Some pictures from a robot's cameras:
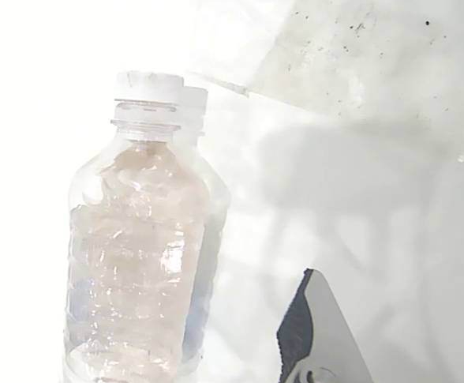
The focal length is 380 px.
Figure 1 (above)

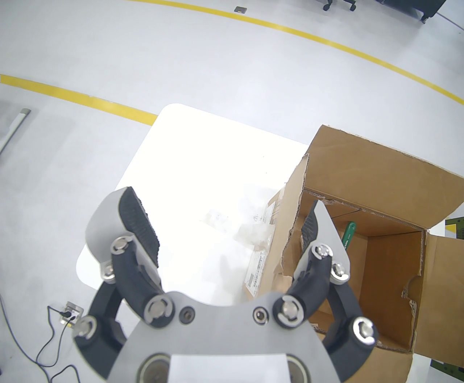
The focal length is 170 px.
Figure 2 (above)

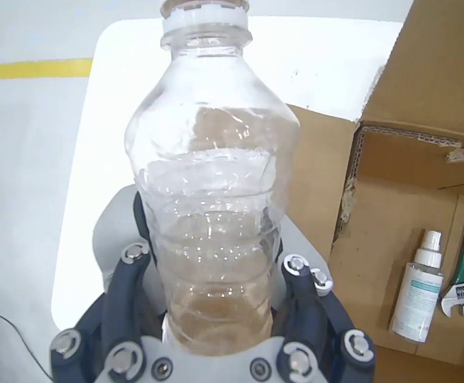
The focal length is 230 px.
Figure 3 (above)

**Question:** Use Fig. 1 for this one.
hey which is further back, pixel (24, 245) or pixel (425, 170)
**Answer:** pixel (24, 245)

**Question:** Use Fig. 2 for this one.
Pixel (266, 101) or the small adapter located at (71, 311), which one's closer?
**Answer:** the small adapter located at (71, 311)

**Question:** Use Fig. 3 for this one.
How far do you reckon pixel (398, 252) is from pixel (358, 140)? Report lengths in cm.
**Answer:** 21.3 cm

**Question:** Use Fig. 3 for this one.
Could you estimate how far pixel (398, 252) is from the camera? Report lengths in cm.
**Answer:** 31.4 cm

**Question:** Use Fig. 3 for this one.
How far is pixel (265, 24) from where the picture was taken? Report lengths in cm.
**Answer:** 37.3 cm

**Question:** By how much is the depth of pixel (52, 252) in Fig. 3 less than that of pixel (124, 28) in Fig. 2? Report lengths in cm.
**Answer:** 49.1 cm

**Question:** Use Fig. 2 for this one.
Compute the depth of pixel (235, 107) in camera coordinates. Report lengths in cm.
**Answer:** 132.2 cm

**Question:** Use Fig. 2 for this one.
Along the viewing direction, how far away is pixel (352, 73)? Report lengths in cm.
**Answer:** 148.2 cm

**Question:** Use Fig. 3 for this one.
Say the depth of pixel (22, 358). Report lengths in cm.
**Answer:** 104.4 cm

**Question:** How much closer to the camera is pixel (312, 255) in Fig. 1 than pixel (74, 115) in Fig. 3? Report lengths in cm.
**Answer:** 92.3 cm

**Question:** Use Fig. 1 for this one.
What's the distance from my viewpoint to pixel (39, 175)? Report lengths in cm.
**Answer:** 21.4 cm

